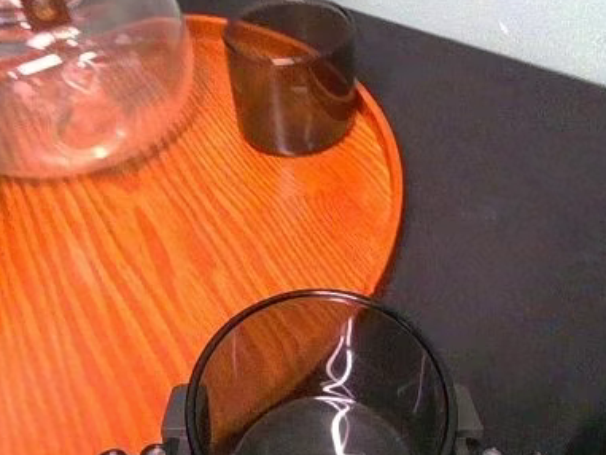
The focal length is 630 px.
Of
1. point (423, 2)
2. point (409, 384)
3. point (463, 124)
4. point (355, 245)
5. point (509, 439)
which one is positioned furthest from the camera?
point (423, 2)

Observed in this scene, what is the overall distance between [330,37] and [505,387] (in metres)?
0.197

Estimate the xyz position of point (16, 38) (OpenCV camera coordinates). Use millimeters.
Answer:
(-129, -85, 279)

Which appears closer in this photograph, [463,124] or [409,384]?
[409,384]

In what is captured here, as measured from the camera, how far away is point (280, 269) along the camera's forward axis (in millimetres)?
274

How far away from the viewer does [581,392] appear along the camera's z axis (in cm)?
22.8

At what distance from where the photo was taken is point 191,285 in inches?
10.67

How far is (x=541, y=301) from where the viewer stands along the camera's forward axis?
10.12 inches

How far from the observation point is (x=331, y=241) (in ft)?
0.930

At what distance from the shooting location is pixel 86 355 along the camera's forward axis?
9.79 inches

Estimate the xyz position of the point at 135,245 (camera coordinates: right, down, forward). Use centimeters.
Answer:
(-7.8, 0.8, 29.1)

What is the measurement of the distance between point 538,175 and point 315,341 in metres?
0.175

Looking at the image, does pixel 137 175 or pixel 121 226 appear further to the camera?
pixel 137 175

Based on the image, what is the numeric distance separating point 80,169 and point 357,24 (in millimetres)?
223

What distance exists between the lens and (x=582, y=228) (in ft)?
0.933

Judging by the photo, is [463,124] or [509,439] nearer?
[509,439]

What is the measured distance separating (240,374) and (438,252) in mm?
126

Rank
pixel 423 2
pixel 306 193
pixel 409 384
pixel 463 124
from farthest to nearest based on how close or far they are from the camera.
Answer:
pixel 423 2
pixel 463 124
pixel 306 193
pixel 409 384

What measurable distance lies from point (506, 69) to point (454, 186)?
116 mm

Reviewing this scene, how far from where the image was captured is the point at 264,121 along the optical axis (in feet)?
1.035

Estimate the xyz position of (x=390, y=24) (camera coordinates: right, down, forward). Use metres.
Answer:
(0.060, -0.140, 0.431)

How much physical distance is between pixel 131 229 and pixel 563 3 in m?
0.275

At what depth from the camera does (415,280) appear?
270 mm
